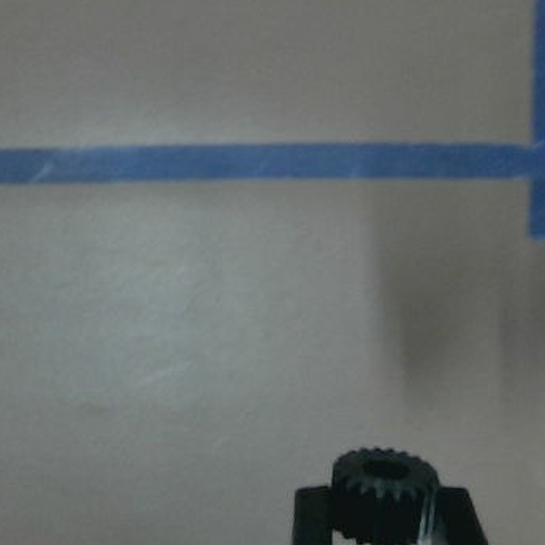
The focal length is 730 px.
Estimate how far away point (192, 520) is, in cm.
21.9
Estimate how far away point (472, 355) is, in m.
0.21
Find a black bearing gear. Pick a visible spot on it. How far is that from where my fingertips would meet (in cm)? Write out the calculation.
Where the fingertips would meet: at (382, 539), depth: about 16.0 cm
Black bearing gear: at (381, 487), depth: about 14.6 cm
Forward = object depth - fingertip depth = 14.6 - 16.0 = -1.4 cm
Right of the fingertips: about -0.1 cm
Down from the fingertips: about -1.6 cm
Straight-line distance = sqrt(forward^2 + right^2 + down^2) = sqrt((-1.4)^2 + (-0.1)^2 + (-1.6)^2) = 2.1 cm
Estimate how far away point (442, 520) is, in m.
0.14
